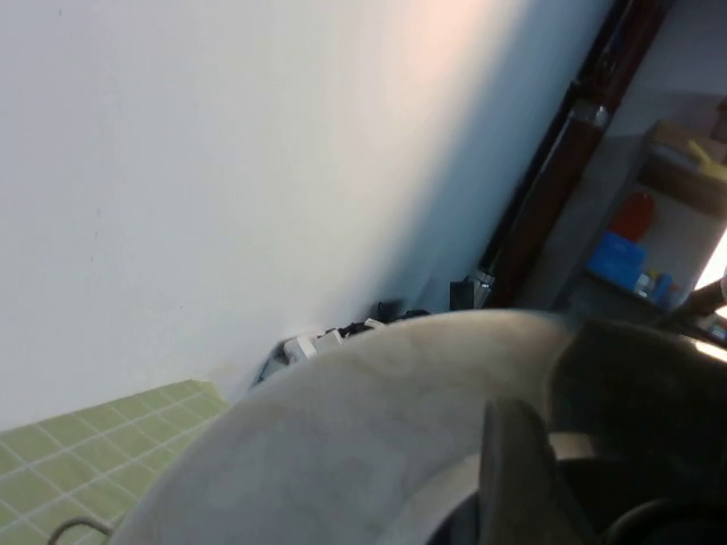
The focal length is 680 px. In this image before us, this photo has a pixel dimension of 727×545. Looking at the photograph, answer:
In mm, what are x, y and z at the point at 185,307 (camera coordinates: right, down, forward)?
(-147, 22, 583)

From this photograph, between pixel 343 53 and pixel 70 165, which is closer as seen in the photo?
pixel 70 165

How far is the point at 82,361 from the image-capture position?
19.92 inches

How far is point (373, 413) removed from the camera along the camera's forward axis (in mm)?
143

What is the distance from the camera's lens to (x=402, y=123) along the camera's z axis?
2.546ft

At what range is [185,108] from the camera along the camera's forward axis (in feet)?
1.516

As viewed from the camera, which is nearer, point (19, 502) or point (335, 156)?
point (19, 502)

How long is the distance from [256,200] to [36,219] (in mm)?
216

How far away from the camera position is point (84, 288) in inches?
18.41

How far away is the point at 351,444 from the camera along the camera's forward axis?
0.137 metres

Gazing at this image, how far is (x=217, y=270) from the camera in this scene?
23.45 inches

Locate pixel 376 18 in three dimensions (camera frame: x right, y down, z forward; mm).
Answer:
(15, -235, 616)

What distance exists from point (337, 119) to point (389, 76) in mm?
86

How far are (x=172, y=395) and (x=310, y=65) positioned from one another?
31.5 centimetres

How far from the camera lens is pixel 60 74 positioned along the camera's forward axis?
1.208 ft

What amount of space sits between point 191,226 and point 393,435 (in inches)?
16.63

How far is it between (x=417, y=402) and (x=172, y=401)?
0.510 m

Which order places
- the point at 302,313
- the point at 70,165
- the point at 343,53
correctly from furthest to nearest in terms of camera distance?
the point at 302,313 > the point at 343,53 > the point at 70,165

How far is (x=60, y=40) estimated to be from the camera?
358 millimetres

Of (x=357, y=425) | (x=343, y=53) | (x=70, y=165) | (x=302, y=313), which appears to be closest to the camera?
(x=357, y=425)

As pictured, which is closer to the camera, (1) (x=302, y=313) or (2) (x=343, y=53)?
(2) (x=343, y=53)

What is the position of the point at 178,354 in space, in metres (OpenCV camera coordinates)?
(-0.161, 0.065, 0.614)

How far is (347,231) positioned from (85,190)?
1.309ft
